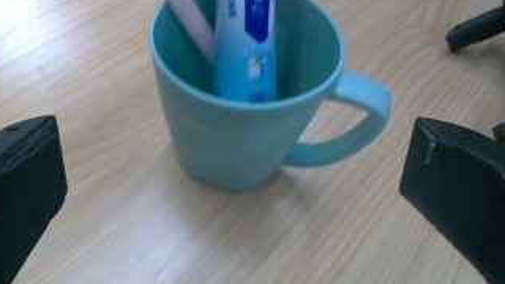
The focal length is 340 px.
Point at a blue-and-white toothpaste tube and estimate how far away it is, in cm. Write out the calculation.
Pixel: (245, 30)
Opposite edges: (216, 22), (273, 22)
Apparent span = 273 − 216 = 57 px
Physical span ≈ 2.5 cm
Distance from the camera = focal length × physical span / apparent span = 340 × 2.5 / 57 = 14.9 cm
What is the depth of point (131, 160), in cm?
23.1
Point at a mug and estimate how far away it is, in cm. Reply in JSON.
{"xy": [248, 112], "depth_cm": 13.8}
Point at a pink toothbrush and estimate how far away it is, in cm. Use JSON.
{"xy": [182, 7], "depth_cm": 16.4}
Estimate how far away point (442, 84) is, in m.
0.28
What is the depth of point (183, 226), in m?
0.21
